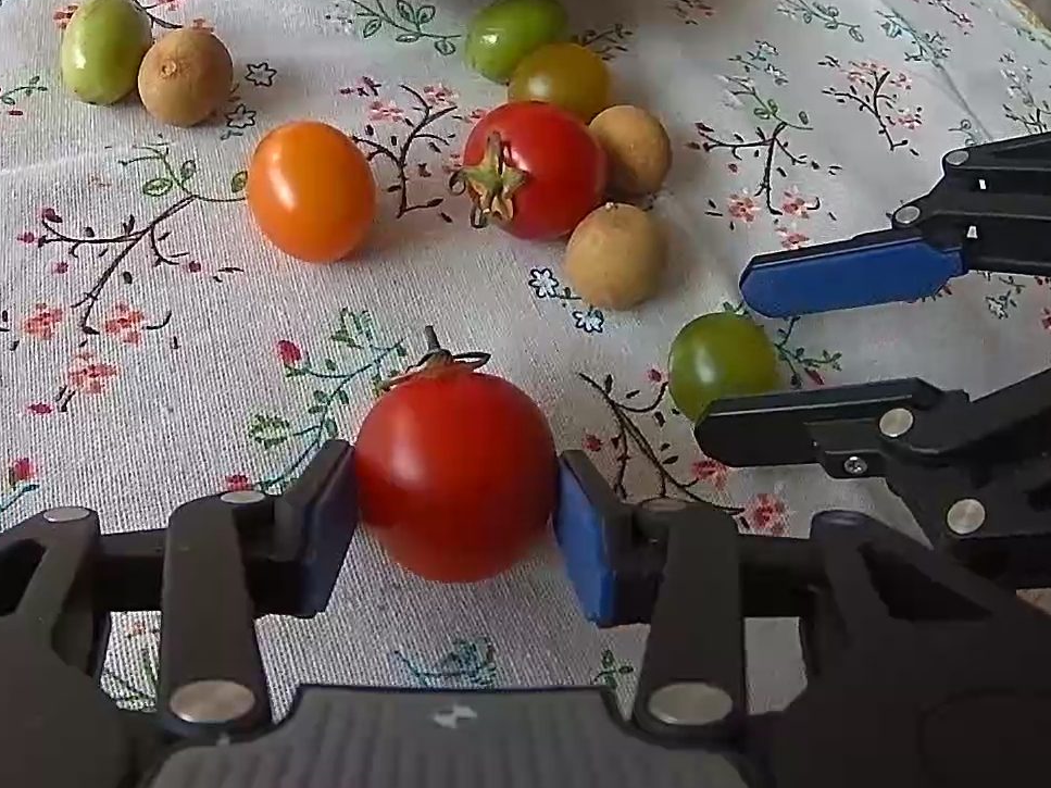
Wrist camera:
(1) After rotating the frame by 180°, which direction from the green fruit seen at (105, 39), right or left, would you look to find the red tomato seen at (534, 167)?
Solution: Left.
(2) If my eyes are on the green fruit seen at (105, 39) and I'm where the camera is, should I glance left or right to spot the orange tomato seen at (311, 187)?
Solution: Right.
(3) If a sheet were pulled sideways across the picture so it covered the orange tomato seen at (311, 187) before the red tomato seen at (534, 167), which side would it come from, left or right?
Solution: Left.
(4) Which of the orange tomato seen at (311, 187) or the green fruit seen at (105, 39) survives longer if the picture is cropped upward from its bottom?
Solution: The green fruit.
